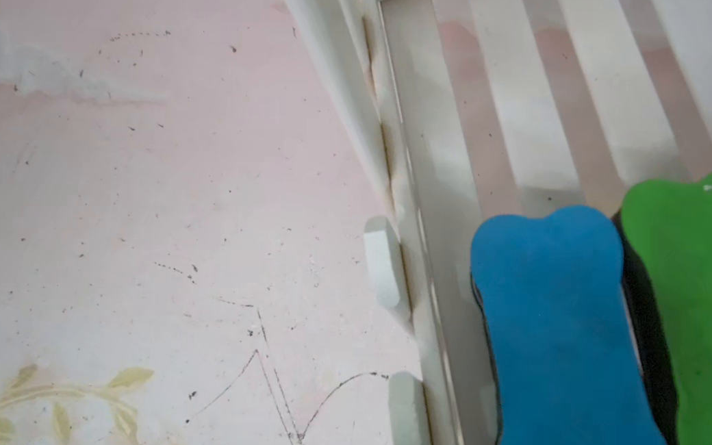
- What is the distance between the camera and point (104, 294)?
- Approximately 325 millimetres.
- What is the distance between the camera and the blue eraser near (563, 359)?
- Approximately 102 millimetres.
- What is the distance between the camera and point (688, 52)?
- Approximately 141 millimetres.
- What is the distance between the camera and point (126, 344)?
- Approximately 308 millimetres.
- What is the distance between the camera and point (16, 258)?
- Approximately 352 millimetres.
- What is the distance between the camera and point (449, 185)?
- Approximately 146 millimetres.
